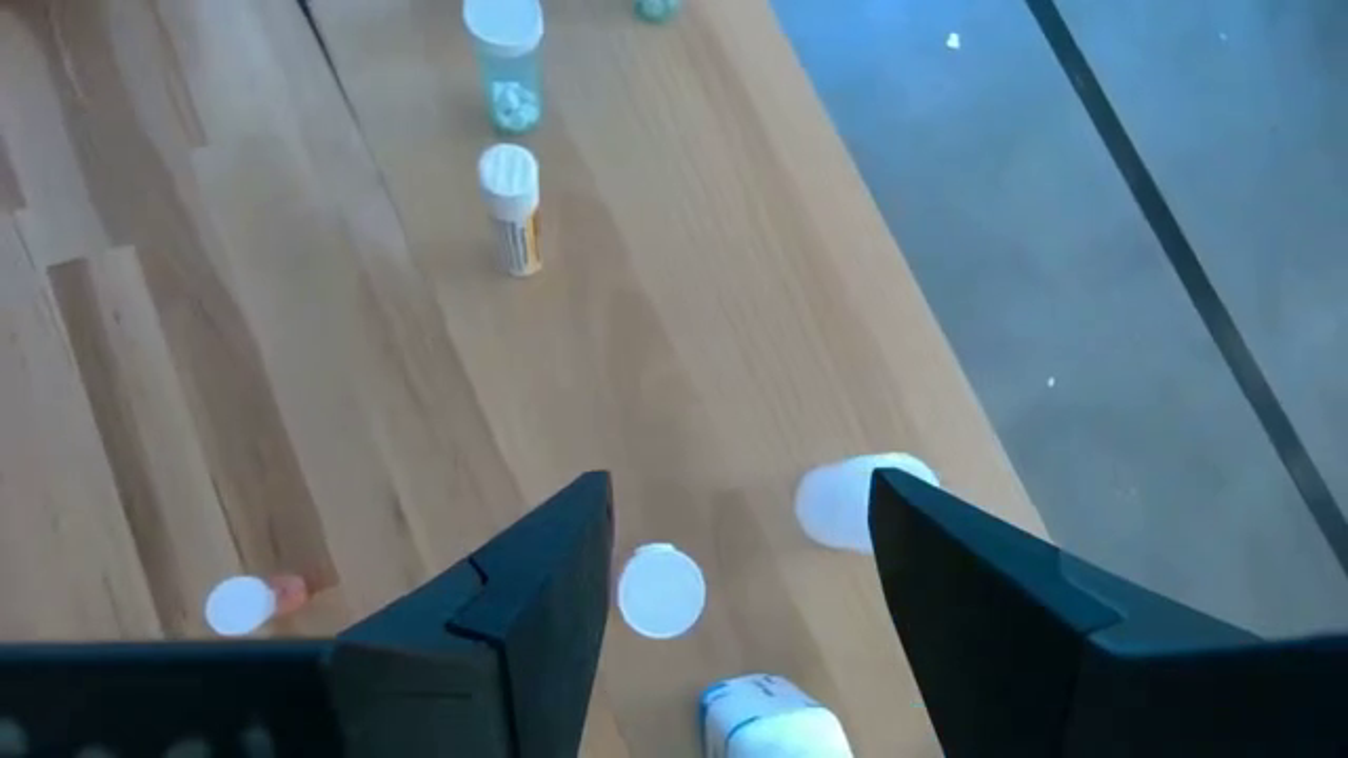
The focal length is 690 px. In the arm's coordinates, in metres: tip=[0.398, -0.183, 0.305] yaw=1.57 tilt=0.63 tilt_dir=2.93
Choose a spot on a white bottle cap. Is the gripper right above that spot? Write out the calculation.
White bottle cap: at (508, 165)
Going straight down, the gripper lands at: (649, 535)
Gap right in the picture ~ -0.053 m
Gap up in the picture ~ 0.108 m
Picture right, in the arm's axes = (cos(yaw), sin(yaw)) = (cos(1.57), sin(1.57)) = (0.001, 1.000)
Picture up, in the arm's axes = (-sin(yaw), cos(yaw)) = (-1.000, 0.001)
Move = gap right * picture right + gap up * picture up = -0.053 * (0.001, 1.000) + 0.108 * (-1.000, 0.001) = (-0.108, -0.053) m
New position = tip + move = (0.398, -0.183) + (-0.108, -0.053) = (0.290, -0.236) m
Length of the move = sqrt((-0.108)**2 + (-0.053)**2) = 0.120 m
Lined up (within 0.02 m)? 0.120 >= 0.02, so no
